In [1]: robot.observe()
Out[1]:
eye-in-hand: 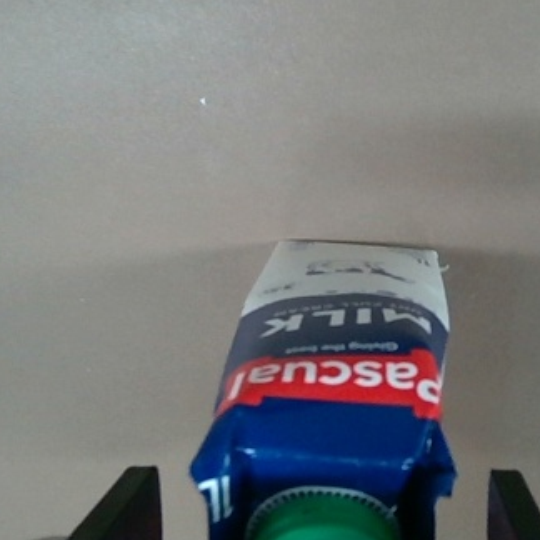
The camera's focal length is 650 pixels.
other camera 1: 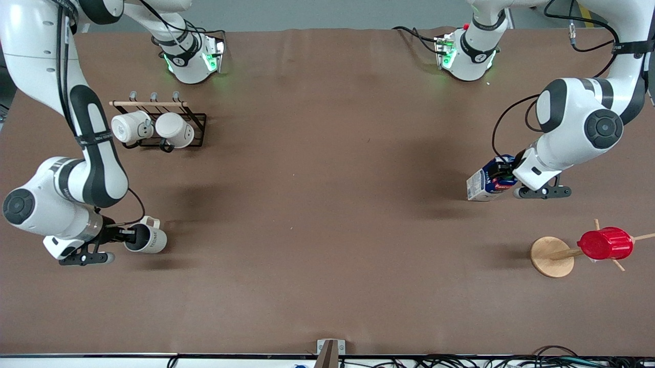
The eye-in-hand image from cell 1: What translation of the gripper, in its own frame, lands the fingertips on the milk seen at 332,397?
0.4 centimeters to the right, 3.8 centimeters up, 2.4 centimeters back

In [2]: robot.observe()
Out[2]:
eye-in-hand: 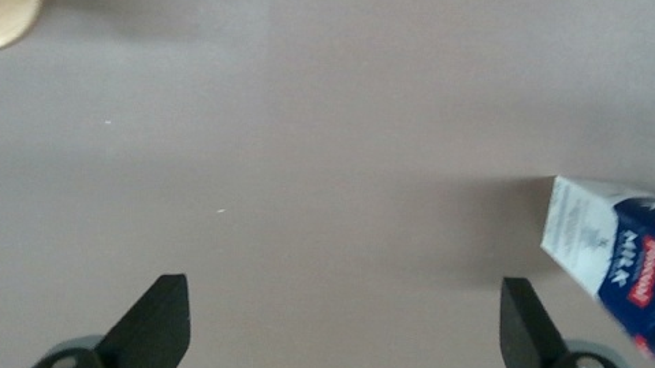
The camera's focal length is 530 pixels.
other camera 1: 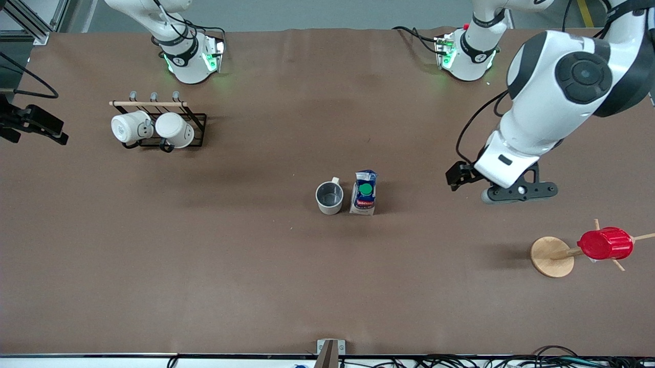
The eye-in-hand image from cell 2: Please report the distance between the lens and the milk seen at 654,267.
34.4 centimeters

